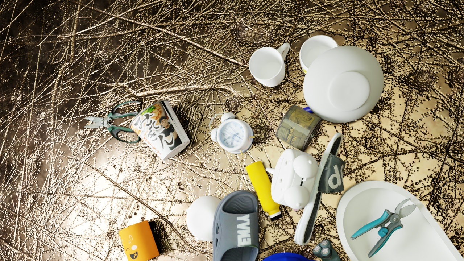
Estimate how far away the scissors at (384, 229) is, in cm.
69.7
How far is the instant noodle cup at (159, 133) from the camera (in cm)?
87.3
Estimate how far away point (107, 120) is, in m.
0.970
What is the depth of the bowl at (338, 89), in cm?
73.3
